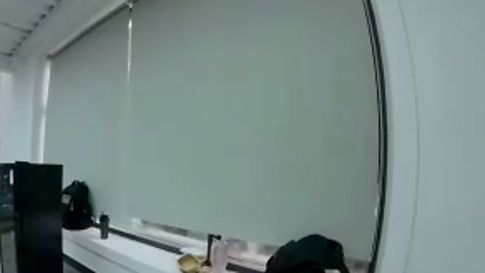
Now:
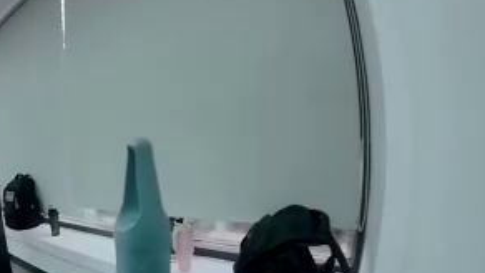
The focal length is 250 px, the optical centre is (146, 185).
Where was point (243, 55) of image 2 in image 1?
[284, 103]
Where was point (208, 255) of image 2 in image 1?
[239, 271]
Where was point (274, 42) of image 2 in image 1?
[311, 94]
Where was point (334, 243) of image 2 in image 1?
[345, 270]
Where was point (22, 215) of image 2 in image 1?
[74, 217]
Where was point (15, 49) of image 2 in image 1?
[82, 69]
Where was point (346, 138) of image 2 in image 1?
[365, 181]
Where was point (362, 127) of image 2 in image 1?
[380, 172]
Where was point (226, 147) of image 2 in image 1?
[263, 179]
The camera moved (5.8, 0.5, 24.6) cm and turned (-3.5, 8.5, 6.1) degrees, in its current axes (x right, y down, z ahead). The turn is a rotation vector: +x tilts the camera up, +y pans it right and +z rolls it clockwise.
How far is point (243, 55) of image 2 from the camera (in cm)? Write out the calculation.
Match in image 1: (284, 103)
Lens distortion: too large to triangulate
Depth by eye ≈ 100.7 cm
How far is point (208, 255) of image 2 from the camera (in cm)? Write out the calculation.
Match in image 1: (239, 271)
Lens distortion: too large to triangulate
Depth by eye ≈ 133.3 cm
